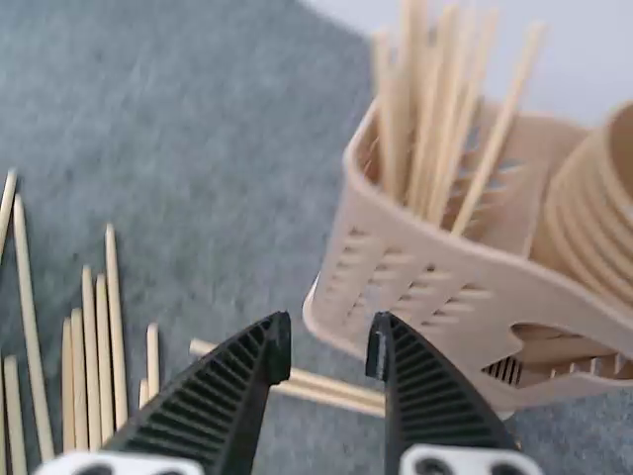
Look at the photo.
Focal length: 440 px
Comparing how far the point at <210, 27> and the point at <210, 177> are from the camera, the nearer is the point at <210, 177>.
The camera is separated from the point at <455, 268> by 0.167 m.
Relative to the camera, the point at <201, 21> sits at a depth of 0.382 m.
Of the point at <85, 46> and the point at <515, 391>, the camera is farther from the point at <85, 46>.
